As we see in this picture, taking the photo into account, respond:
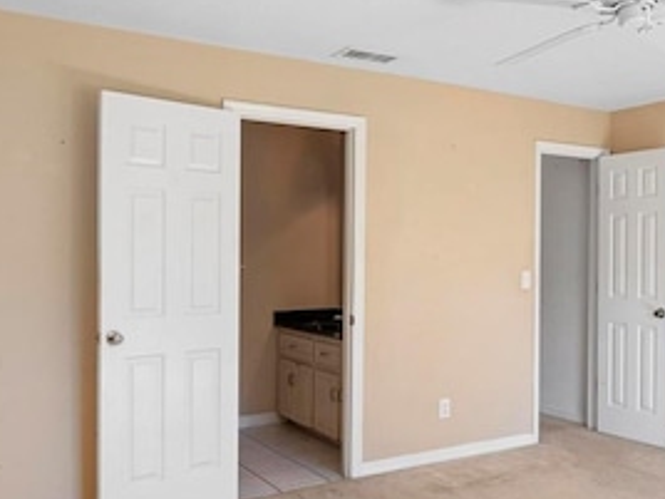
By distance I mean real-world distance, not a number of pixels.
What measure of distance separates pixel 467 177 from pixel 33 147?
2537mm

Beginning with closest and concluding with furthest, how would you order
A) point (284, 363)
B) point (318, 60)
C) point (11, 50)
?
point (11, 50)
point (318, 60)
point (284, 363)

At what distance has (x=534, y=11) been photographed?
3.22m

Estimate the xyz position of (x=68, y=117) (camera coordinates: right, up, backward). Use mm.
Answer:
(-1211, 608, -3648)

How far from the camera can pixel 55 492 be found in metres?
3.58

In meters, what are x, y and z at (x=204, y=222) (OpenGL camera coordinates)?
(-0.62, 0.13, -3.81)

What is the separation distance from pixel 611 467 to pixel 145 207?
3.13 meters

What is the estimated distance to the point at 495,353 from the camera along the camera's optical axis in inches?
192

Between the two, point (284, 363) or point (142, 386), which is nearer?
point (142, 386)

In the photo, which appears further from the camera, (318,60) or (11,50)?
(318,60)

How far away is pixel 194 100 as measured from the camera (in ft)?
13.0

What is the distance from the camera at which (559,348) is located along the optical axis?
229 inches

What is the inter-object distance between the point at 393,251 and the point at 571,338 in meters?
2.08

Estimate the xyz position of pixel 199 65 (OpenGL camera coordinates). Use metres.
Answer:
(-0.66, 0.94, -3.96)

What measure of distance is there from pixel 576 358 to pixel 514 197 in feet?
5.20

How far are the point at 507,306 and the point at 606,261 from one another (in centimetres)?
93

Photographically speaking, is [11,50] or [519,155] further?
[519,155]

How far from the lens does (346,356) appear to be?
441cm

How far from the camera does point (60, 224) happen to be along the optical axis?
362 centimetres

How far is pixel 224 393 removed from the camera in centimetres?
389

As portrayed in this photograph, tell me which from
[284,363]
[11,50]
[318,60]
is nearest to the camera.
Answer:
[11,50]

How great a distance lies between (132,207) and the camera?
360 cm

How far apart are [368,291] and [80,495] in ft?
6.09
